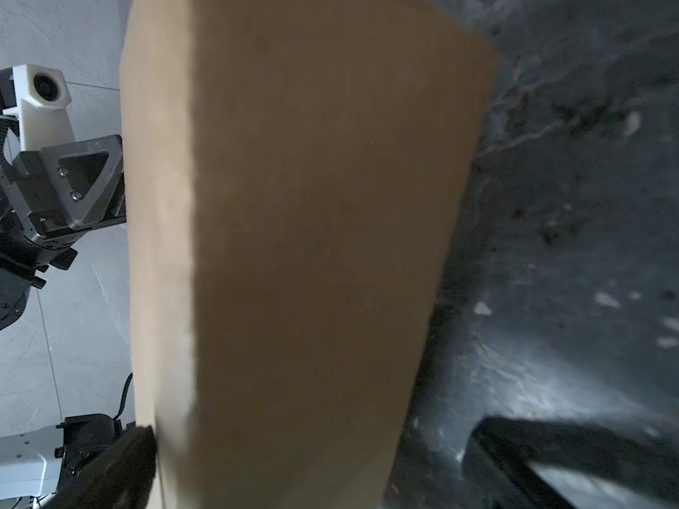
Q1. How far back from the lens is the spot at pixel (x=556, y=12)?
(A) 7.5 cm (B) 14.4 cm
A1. (A)

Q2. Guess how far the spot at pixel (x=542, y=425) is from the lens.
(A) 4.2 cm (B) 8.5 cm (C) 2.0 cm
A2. (B)

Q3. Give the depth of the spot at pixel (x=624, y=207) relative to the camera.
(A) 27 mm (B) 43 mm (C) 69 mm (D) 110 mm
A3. (C)

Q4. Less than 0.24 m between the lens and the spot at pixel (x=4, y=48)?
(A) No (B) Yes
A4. (A)

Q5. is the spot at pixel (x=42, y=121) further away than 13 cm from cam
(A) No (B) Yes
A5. (B)

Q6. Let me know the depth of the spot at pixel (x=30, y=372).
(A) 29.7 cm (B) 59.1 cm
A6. (B)

